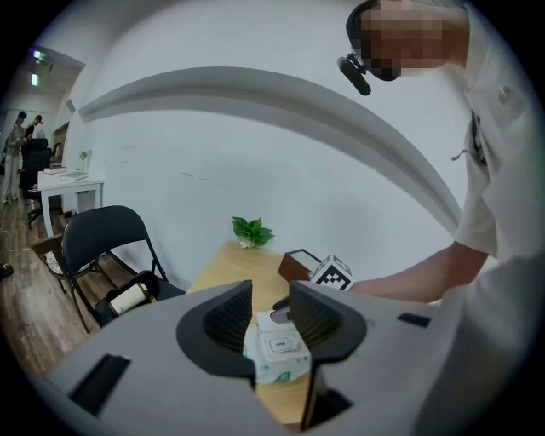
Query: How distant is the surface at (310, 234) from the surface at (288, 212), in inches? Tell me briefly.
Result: The surface at (310, 234) lies at a distance from the surface at (288, 212) of about 6.5 in.
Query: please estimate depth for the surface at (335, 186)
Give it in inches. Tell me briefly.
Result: From the viewpoint of this photo, the surface at (335, 186) is 23.2 in away.
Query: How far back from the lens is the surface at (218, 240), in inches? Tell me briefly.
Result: The surface at (218, 240) is at a depth of 26.0 in.
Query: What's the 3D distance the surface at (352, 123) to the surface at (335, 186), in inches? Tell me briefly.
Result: Measured in 3D, the distance from the surface at (352, 123) to the surface at (335, 186) is 13.4 in.
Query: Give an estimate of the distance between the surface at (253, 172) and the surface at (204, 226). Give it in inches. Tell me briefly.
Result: Straight-line distance, the surface at (253, 172) to the surface at (204, 226): 15.3 in.
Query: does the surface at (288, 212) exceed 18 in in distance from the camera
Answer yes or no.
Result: Yes
